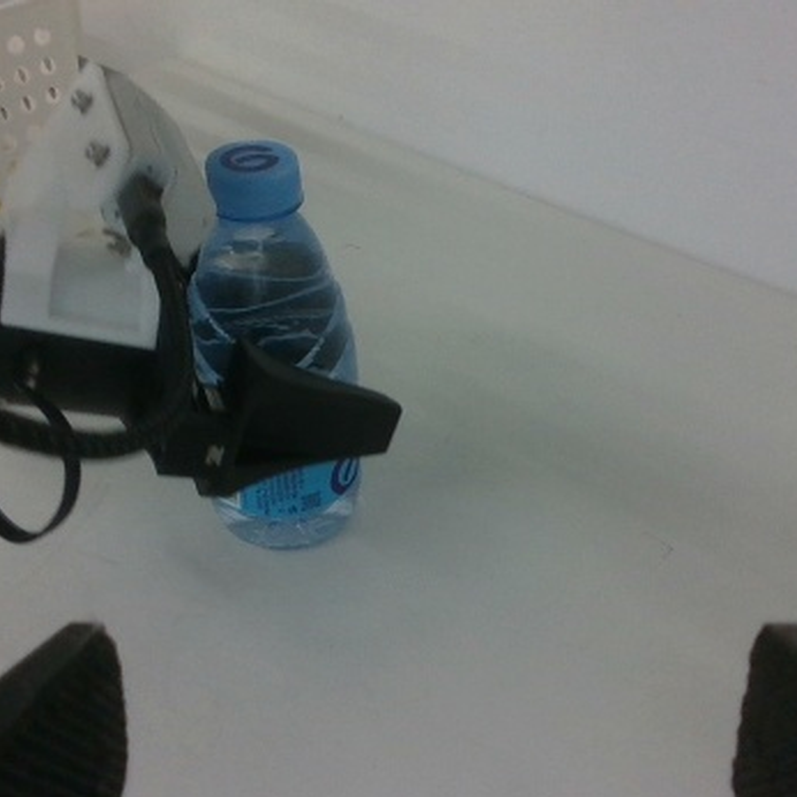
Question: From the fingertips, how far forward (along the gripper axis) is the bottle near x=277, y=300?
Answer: About 0.243 m

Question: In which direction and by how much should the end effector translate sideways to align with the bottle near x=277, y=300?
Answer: Left: 0.043 m

